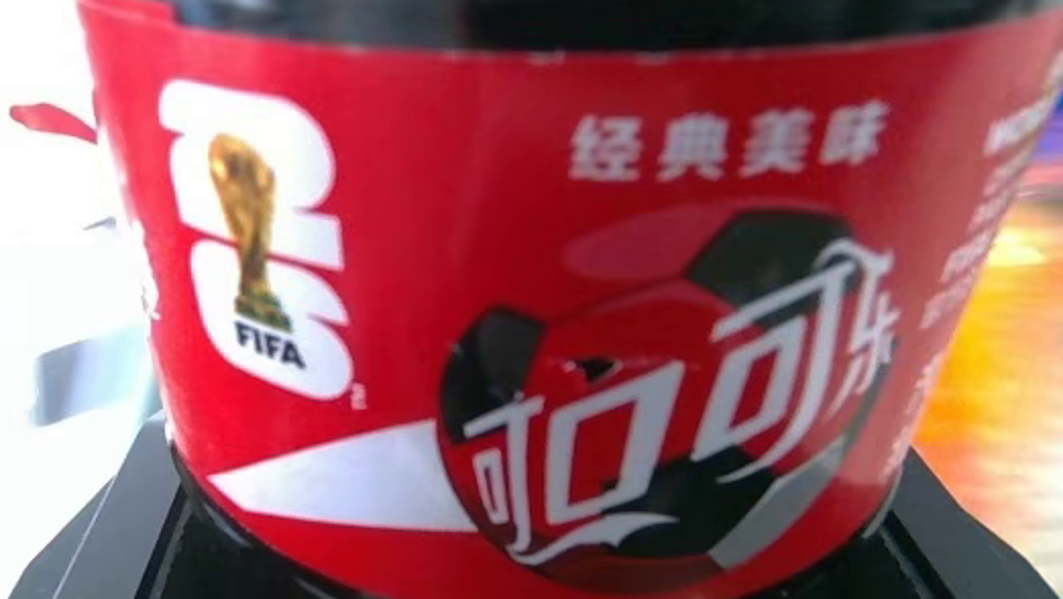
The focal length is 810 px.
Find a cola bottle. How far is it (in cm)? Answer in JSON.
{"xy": [571, 164], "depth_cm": 4.3}
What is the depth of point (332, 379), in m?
0.052
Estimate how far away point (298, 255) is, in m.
0.050
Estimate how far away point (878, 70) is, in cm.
4.3
